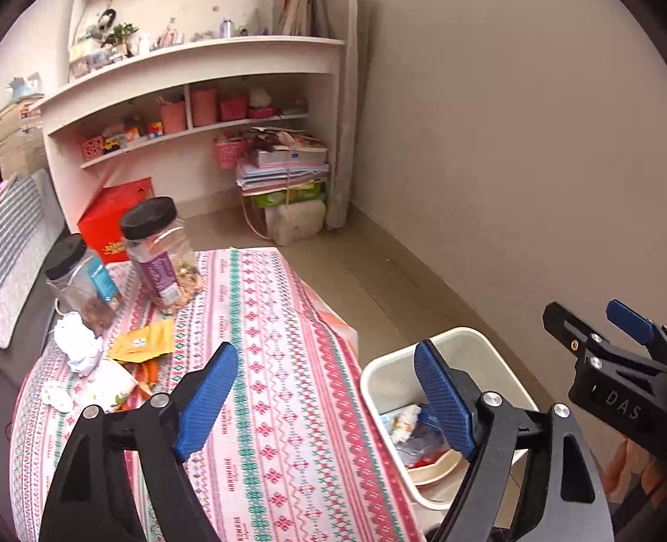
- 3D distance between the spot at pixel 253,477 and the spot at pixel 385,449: 15.0 centimetres
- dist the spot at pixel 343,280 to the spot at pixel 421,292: 25.7 centimetres
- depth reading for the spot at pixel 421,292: 83.7 centimetres
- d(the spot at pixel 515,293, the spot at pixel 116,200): 129.1 centimetres
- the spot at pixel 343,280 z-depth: 87.1 centimetres
